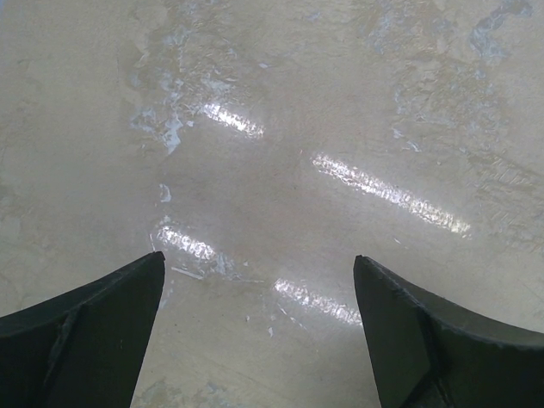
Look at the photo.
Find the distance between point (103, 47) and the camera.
Point (103, 47) sits about 10.0 inches away.
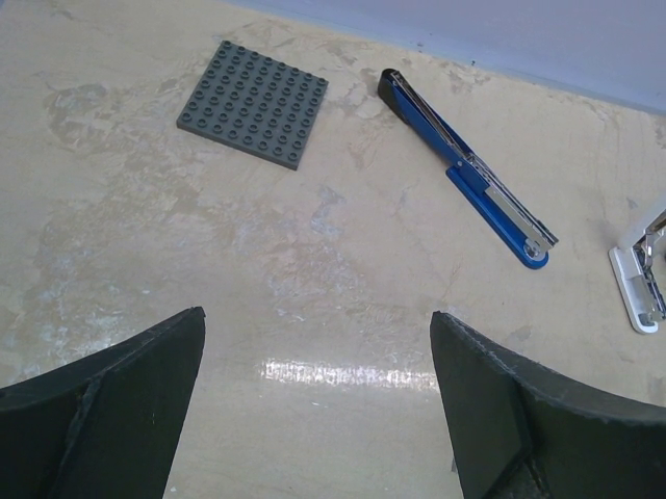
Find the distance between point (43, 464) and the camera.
Point (43, 464) sits about 2.6 inches away.
